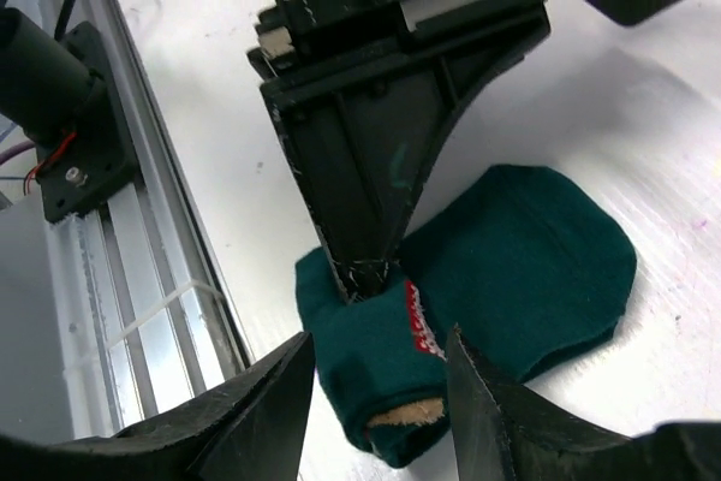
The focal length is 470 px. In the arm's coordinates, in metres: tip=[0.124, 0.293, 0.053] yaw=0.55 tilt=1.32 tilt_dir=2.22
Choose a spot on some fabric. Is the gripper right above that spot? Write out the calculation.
Fabric: pixel (524, 265)
Where the gripper would land: (392, 355)
Error right in the picture ≈ 0.044 m
Error up in the picture ≈ 0.040 m
Picture right, in the arm's axes = (cos(yaw), sin(yaw)) = (cos(0.55), sin(0.55)) = (0.853, 0.523)
Picture up, in the arm's axes = (-sin(yaw), cos(yaw)) = (-0.523, 0.853)
Move = error right × picture right + error up × picture up = 0.044 × (0.853, 0.523) + 0.040 × (-0.523, 0.853) = (0.017, 0.057) m
Target = tip + move = (0.124, 0.293) + (0.017, 0.057) = (0.141, 0.350) m
Distance to move = √(0.017² + 0.057²) = 0.059 m
Lined up (within 0.02 m)? 0.059 ≥ 0.02, so no
